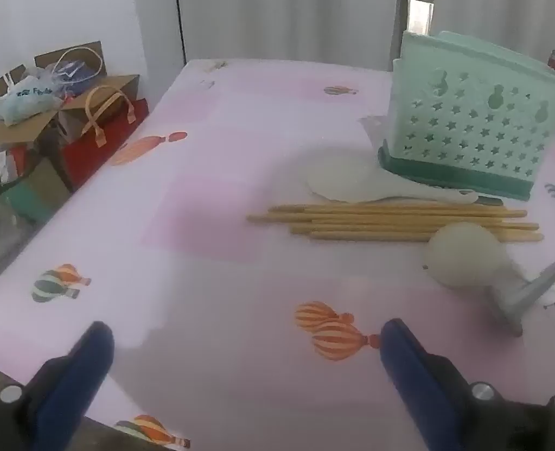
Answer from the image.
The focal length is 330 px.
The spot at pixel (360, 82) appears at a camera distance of 19.4 in.
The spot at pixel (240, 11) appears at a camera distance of 41.0 in.
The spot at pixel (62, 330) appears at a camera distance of 7.9 in.
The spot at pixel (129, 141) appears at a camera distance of 15.1 in.
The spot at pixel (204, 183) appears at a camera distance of 12.3 in.
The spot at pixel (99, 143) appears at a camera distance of 33.9 in.
